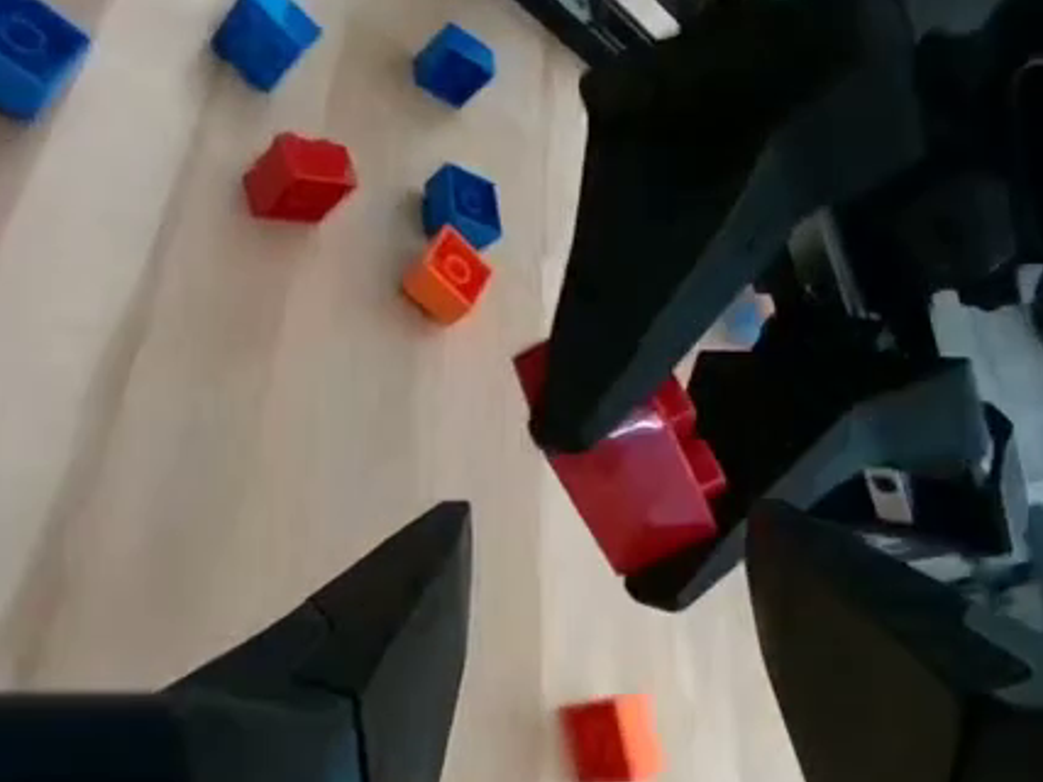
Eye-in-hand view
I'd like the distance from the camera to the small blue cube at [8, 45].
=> ~24.3 centimeters
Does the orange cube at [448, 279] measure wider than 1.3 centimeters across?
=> yes
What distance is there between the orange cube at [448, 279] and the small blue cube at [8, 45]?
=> ~17.7 centimeters
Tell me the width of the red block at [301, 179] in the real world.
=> ~4.1 centimeters
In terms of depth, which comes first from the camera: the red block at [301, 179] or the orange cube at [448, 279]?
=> the red block
